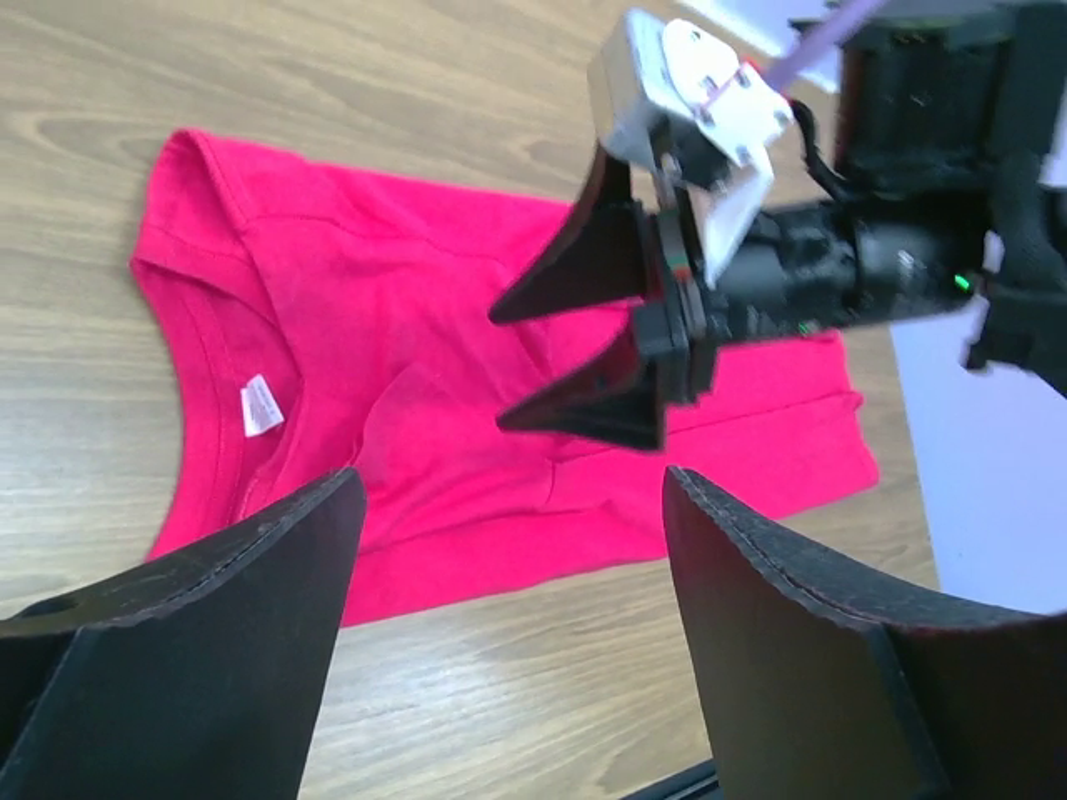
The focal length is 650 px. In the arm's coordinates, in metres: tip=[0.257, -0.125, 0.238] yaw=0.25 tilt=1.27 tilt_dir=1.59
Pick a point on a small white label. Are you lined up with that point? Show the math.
Small white label: at (260, 409)
Going straight down, the gripper lands at: (261, 552)
Offset right in the picture: about -0.014 m
Offset up in the picture: about 0.067 m
Picture right, in the arm's axes = (cos(yaw), sin(yaw)) = (cos(0.25), sin(0.25)) = (0.969, 0.247)
Picture up, in the arm's axes = (-sin(yaw), cos(yaw)) = (-0.247, 0.969)
Move = offset right * picture right + offset up * picture up = -0.014 * (0.969, 0.247) + 0.067 * (-0.247, 0.969) = (-0.030, 0.061) m
New position = tip + move = (0.257, -0.125) + (-0.030, 0.061) = (0.227, -0.064) m
Length of the move = sqrt((-0.030)^2 + 0.061^2) = 0.068 m
Lined up (within 0.02 m)? 0.068 >= 0.02, so no
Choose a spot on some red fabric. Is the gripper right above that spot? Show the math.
Red fabric: at (339, 284)
Going straight down, the gripper lands at: (261, 552)
Offset right in the picture: about 0.022 m
Offset up in the picture: about 0.149 m
Picture right, in the arm's axes = (cos(yaw), sin(yaw)) = (cos(0.25), sin(0.25)) = (0.969, 0.247)
Picture up, in the arm's axes = (-sin(yaw), cos(yaw)) = (-0.247, 0.969)
Move = offset right * picture right + offset up * picture up = 0.022 * (0.969, 0.247) + 0.149 * (-0.247, 0.969) = (-0.015, 0.150) m
New position = tip + move = (0.257, -0.125) + (-0.015, 0.150) = (0.242, 0.025) m
Length of the move = sqrt((-0.015)^2 + 0.150^2) = 0.151 m
Lined up (within 0.02 m)? 0.151 >= 0.02, so no
